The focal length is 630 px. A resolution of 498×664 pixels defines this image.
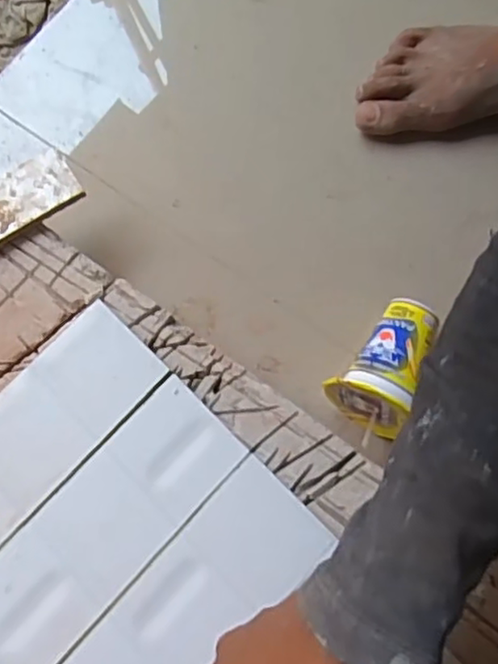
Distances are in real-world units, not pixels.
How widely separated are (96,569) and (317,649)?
0.544 feet

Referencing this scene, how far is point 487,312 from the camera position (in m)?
0.311

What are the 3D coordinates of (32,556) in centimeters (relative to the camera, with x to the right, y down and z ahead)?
(-13.5, 13.3, 40.4)

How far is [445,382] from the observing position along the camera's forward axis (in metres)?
0.316

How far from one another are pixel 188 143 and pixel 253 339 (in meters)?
0.188

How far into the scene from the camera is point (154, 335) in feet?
1.459

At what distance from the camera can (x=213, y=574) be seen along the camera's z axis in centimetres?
41.4

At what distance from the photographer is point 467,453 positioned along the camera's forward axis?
0.299m

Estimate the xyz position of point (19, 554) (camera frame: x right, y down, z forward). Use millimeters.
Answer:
(-143, 133, 404)

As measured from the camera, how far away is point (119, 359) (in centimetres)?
43.3

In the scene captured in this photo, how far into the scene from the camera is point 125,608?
0.407 metres

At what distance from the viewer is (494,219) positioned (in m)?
0.544

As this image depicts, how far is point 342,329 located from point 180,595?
23.1 centimetres

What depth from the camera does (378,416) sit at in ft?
1.585

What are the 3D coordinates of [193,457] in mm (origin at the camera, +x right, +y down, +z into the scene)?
(-38, 76, 424)

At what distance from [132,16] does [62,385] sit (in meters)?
0.368
